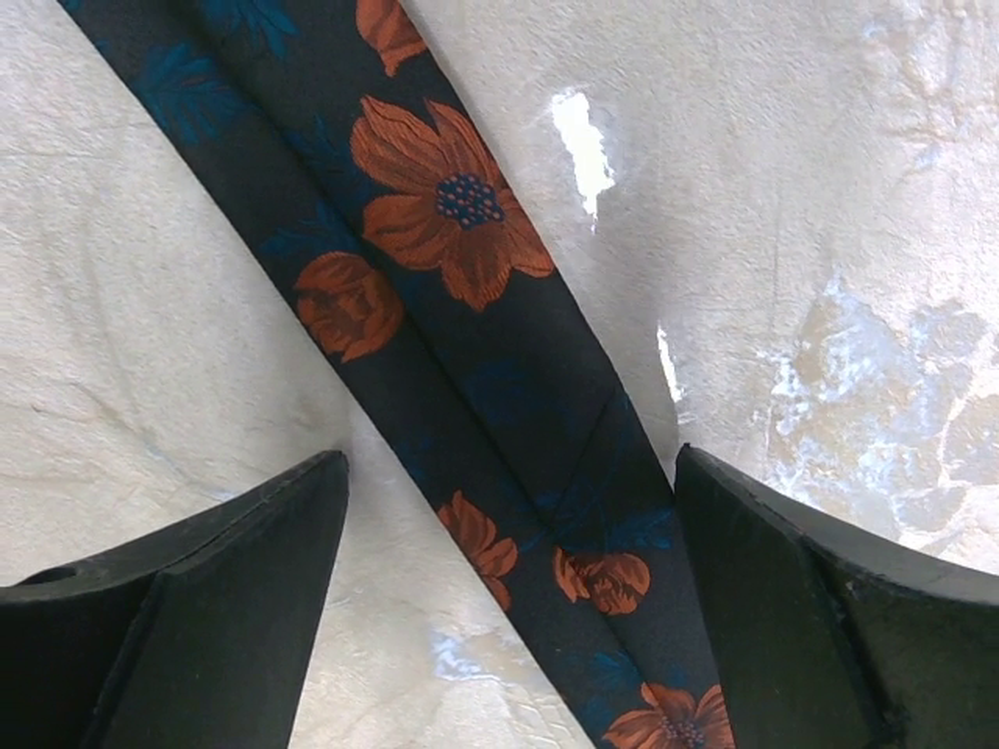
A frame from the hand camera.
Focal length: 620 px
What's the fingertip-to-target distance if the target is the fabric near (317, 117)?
0.084 m
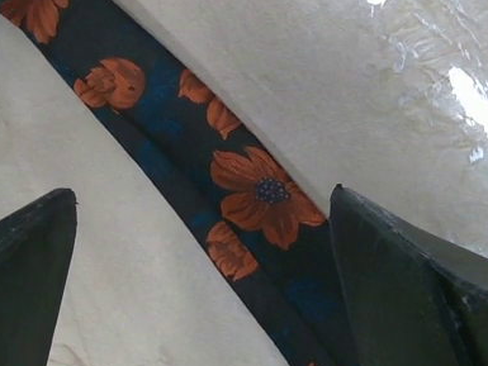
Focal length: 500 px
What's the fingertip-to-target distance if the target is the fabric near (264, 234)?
0.049 m
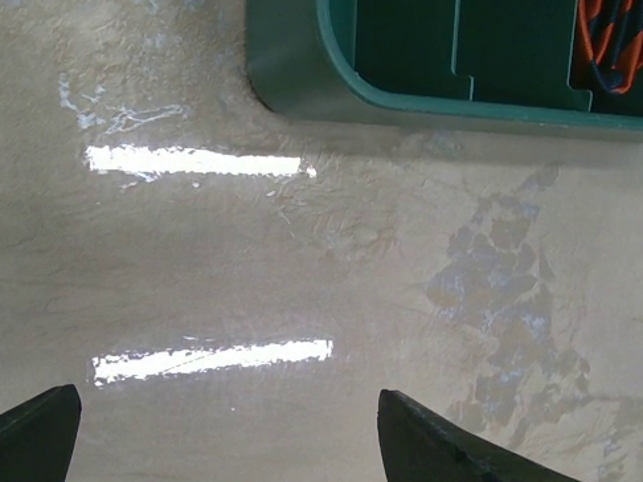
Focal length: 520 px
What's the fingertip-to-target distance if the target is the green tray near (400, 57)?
0.157 m
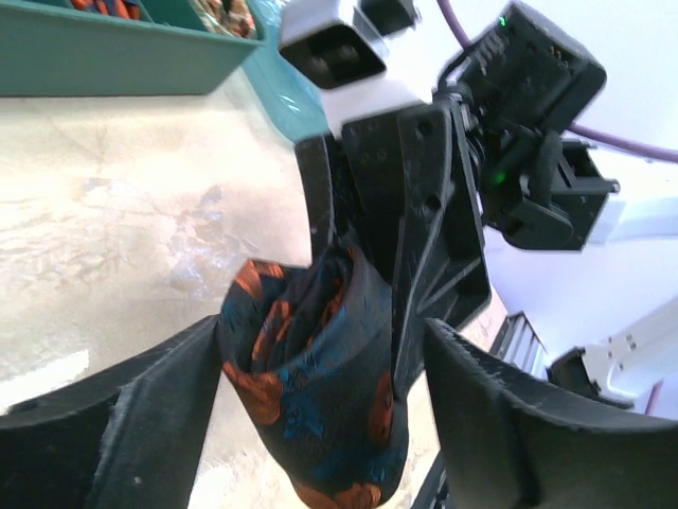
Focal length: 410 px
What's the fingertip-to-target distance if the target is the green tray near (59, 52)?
0.246 m
